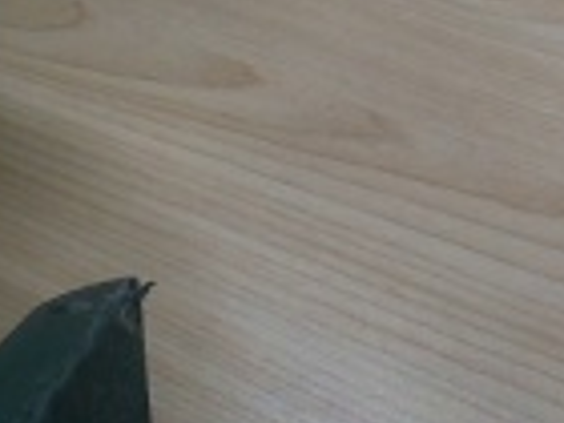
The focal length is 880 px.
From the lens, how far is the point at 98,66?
8.66 inches

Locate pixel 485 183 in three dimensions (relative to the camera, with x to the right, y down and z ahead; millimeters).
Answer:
(44, -6, 188)

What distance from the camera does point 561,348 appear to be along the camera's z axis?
0.532 feet

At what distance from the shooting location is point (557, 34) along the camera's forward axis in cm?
21.4

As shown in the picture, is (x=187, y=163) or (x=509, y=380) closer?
(x=509, y=380)

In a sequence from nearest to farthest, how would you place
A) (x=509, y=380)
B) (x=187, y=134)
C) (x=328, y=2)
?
(x=509, y=380)
(x=187, y=134)
(x=328, y=2)

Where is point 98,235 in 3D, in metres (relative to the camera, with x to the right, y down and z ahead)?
(-0.038, 0.005, 0.188)

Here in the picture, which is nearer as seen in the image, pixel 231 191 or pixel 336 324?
pixel 336 324

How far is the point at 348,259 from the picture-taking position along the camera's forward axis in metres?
0.18

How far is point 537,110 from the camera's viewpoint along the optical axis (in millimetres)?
199

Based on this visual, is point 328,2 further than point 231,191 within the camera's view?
Yes

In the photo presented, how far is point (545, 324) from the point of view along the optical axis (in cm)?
16.6

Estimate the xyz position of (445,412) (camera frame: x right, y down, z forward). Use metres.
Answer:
(0.030, 0.037, 0.157)

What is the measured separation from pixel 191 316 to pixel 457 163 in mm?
67

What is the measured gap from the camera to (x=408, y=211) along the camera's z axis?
0.18 m

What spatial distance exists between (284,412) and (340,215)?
0.152 feet

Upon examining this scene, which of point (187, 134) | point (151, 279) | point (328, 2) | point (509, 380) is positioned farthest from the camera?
point (328, 2)

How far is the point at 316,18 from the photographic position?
8.82 inches

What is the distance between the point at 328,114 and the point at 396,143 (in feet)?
0.06

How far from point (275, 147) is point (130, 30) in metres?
0.05

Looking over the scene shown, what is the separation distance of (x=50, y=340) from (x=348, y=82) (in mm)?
137

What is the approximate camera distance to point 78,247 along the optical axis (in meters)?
0.19
